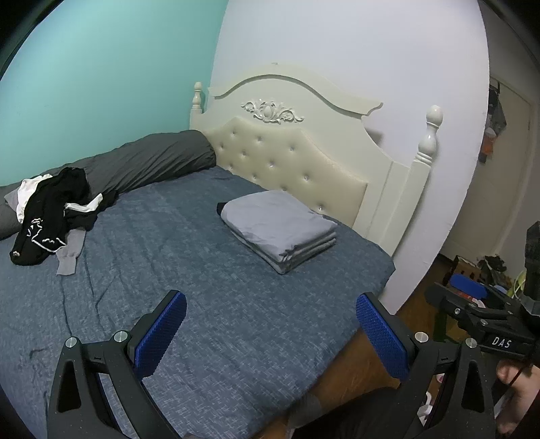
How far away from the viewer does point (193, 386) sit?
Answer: 29.2 centimetres, roughly.
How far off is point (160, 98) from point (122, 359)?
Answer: I'd say 148.9 centimetres.
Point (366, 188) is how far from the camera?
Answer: The depth is 70.1 centimetres.
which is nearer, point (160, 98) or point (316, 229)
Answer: Point (316, 229), it seems.
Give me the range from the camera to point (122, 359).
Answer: Looks like 5.3 centimetres.
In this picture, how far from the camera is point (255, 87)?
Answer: 84.1 centimetres or so.
